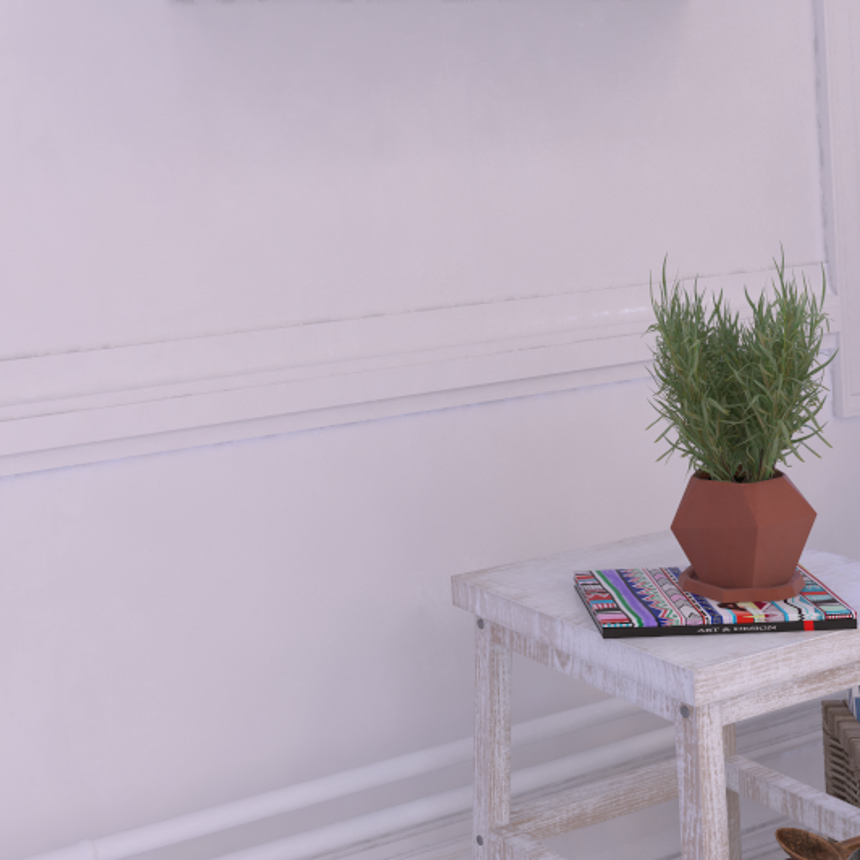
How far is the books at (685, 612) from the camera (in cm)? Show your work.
Edge pixels: (584, 603), (838, 596)
Physical size ≈ 26.7 cm
Size in pixels = √((838 − 584)² + (603 − 596)²) = 254 px
Focal length ≈ 1430 px
Distance from the camera = focal length × physical size / size in pixels = 1430 × 26.7 / 254 = 150.3 cm
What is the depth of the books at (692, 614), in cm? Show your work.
Edge pixels: (584, 603), (836, 596)
Physical size ≈ 26.6 cm
Size in pixels = √((836 − 584)² + (603 − 596)²) = 252 px
Distance from the camera = focal length × physical size / size in pixels = 1430 × 26.6 / 252 = 150.9 cm
